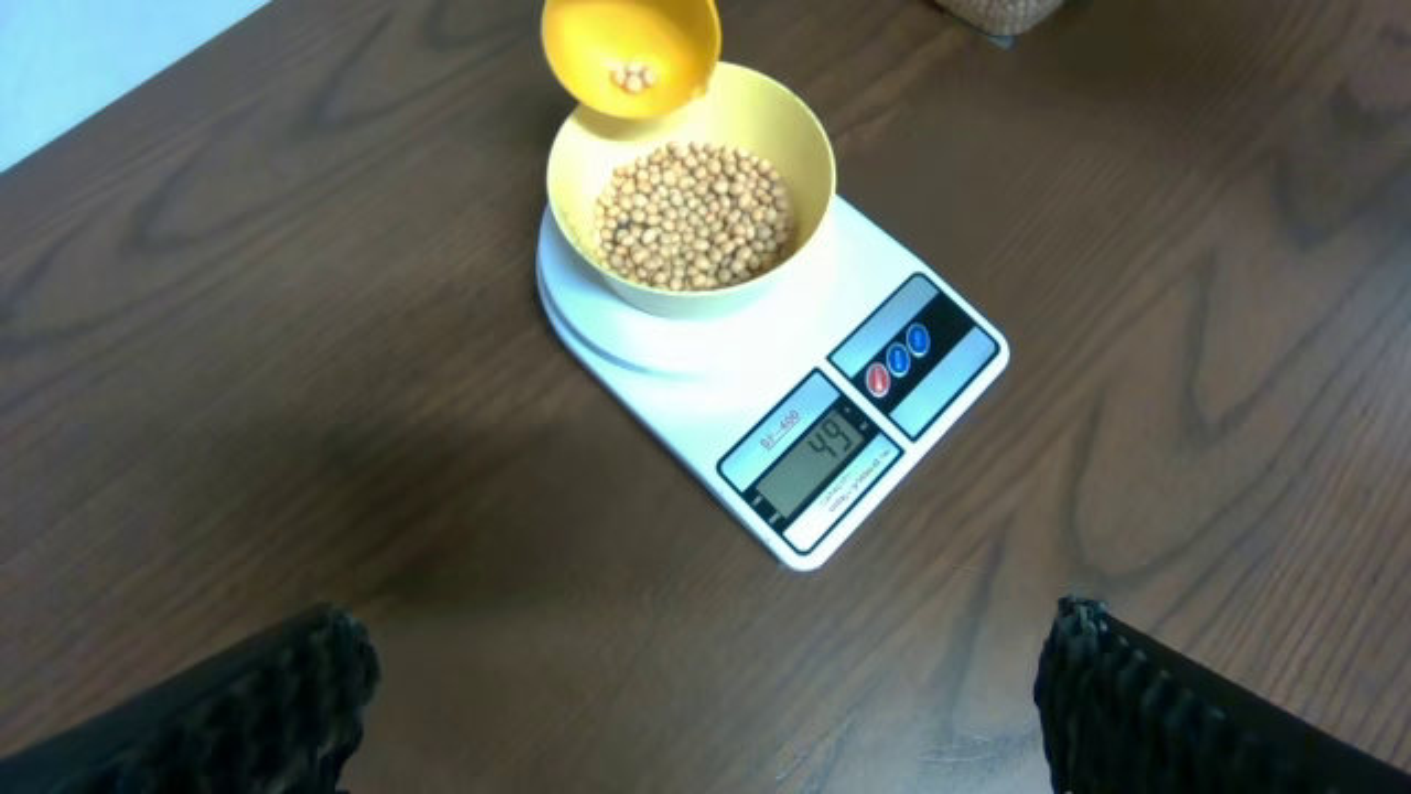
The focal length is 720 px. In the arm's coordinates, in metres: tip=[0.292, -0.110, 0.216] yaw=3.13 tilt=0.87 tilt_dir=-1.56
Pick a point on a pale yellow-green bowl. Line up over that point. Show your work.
Pale yellow-green bowl: pixel (746, 113)
Going straight down, the gripper lands at: (719, 691)
Offset right in the picture: about 0.012 m
Offset up in the picture: about 0.241 m
Picture right, in the arm's axes = (cos(yaw), sin(yaw)) = (cos(3.13), sin(3.13)) = (-1.000, 0.012)
Picture up, in the arm's axes = (-sin(yaw), cos(yaw)) = (-0.012, -1.000)
Move = offset right * picture right + offset up * picture up = 0.012 * (-1.000, 0.012) + 0.241 * (-0.012, -1.000) = (-0.015, -0.241) m
Goal = tip + move = (0.292, -0.110) + (-0.015, -0.241) = (0.277, -0.351) m
Distance to move = sqrt((-0.015)^2 + (-0.241)^2) = 0.241 m
Lined up before moving (within 0.02 m)? 0.241 >= 0.02, so no
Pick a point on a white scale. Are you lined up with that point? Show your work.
White scale: pixel (801, 395)
Going straight down, the gripper lands at: (719, 691)
Offset right in the picture: about 0.037 m
Offset up in the picture: about 0.123 m
Picture right, in the arm's axes = (cos(yaw), sin(yaw)) = (cos(3.13), sin(3.13)) = (-1.000, 0.012)
Picture up, in the arm's axes = (-sin(yaw), cos(yaw)) = (-0.012, -1.000)
Move = offset right * picture right + offset up * picture up = 0.037 * (-1.000, 0.012) + 0.123 * (-0.012, -1.000) = (-0.038, -0.123) m
Goal = tip + move = (0.292, -0.110) + (-0.038, -0.123) = (0.254, -0.233) m
Distance to move = sqrt((-0.038)^2 + (-0.123)^2) = 0.129 m
Lined up (within 0.02 m)? 0.129 >= 0.02, so no
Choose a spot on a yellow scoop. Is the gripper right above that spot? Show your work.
Yellow scoop: pixel (605, 34)
Going straight down, the gripper lands at: (719, 691)
Offset right in the picture: about -0.043 m
Offset up in the picture: about 0.227 m
Picture right, in the arm's axes = (cos(yaw), sin(yaw)) = (cos(3.13), sin(3.13)) = (-1.000, 0.012)
Picture up, in the arm's axes = (-sin(yaw), cos(yaw)) = (-0.012, -1.000)
Move = offset right * picture right + offset up * picture up = -0.043 * (-1.000, 0.012) + 0.227 * (-0.012, -1.000) = (0.040, -0.228) m
Goal = tip + move = (0.292, -0.110) + (0.040, -0.228) = (0.332, -0.338) m
Distance to move = sqrt(0.040^2 + (-0.228)^2) = 0.231 m
Lined up (within 0.02 m)? 0.231 >= 0.02, so no
